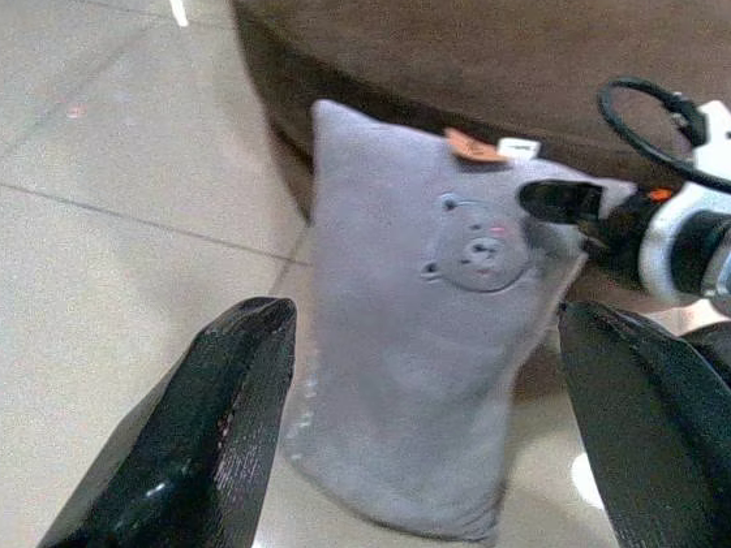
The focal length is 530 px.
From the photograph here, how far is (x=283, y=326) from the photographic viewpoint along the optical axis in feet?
0.305

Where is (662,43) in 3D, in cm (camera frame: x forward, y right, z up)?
(44.1, 25.4, 19.7)

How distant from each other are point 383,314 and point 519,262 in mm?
123

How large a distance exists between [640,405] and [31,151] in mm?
1090

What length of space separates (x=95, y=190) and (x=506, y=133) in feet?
2.339

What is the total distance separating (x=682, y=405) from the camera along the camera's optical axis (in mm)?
66

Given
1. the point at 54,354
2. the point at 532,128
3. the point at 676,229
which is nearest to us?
the point at 676,229

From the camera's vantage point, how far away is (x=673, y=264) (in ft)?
0.958

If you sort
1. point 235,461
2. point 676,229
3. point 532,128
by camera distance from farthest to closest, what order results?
point 532,128, point 676,229, point 235,461

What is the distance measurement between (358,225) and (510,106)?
6.46 inches

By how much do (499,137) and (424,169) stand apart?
0.081 m

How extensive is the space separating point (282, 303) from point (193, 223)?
31.36 inches

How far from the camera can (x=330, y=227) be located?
19.04 inches

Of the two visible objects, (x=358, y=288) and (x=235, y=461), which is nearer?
(x=235, y=461)

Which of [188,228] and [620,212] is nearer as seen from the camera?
[620,212]

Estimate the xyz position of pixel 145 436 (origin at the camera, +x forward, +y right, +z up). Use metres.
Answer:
(0.063, -0.026, -0.019)

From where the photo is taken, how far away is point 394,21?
473 millimetres

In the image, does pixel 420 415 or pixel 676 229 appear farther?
pixel 420 415

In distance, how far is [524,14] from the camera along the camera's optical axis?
1.497 feet

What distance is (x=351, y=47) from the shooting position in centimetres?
48.4

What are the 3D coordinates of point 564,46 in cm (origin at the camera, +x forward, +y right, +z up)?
(44.1, 16.9, 19.4)

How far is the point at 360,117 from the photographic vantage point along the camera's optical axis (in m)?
0.475

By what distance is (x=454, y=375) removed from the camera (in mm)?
461
